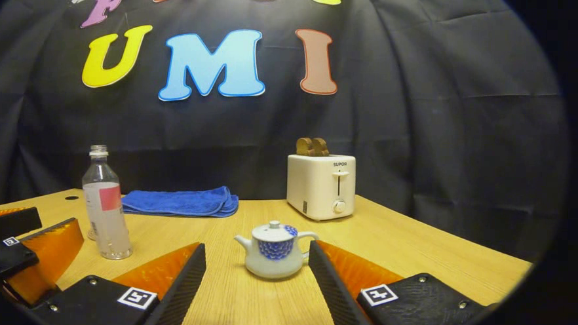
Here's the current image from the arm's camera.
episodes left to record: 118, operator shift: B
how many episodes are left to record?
118 episodes

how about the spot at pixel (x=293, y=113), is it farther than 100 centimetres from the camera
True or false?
false

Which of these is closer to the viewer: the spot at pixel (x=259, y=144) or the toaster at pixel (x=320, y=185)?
Should be the toaster at pixel (x=320, y=185).

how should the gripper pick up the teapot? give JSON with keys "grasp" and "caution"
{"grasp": "hold it by the handle or gently around the body and keep it upright", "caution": "likely breakable and the lid may slip off, so use low force and don't tilt"}

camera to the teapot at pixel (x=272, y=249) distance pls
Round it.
About 23 centimetres from the camera.

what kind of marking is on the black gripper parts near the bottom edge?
black and white square fiducial-style tags

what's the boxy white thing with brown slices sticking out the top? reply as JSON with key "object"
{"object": "toaster"}

